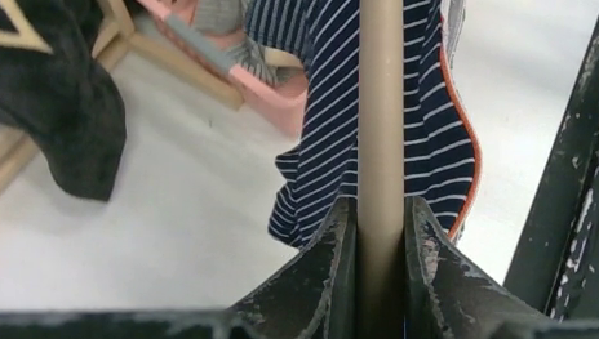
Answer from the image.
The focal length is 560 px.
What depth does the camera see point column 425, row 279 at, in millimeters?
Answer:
Approximately 88 mm
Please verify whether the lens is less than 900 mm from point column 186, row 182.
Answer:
Yes
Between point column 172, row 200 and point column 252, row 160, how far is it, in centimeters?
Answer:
Approximately 7.7 cm
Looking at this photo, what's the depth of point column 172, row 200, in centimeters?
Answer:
Approximately 51.6 cm
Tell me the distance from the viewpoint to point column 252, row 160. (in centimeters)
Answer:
Approximately 52.9 cm
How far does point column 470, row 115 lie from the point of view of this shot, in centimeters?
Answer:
Approximately 53.9 cm
